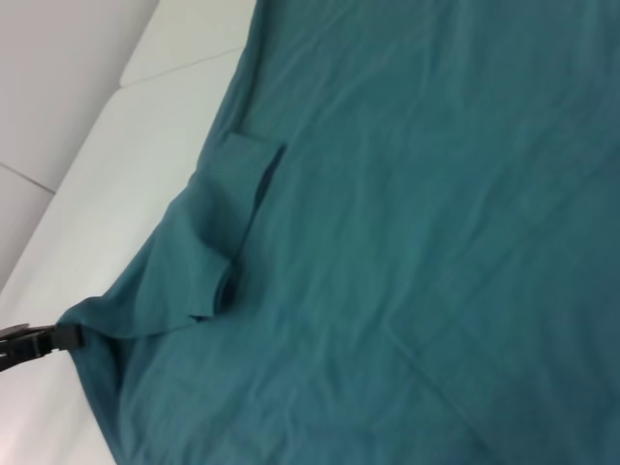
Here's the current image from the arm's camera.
### Work out how far the shirt @ [436, 243] is from the camera's viewpoint. I need it in cm. Return JSON.
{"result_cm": 32.1}

### How far away from the viewer does the spot at [438, 429] sit (cm)? Return JSON.
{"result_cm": 27.2}

### Quick one: the spot at [489, 97] or the spot at [55, 366], which is farther out from the camera? Return JSON.
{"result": "spot at [55, 366]"}

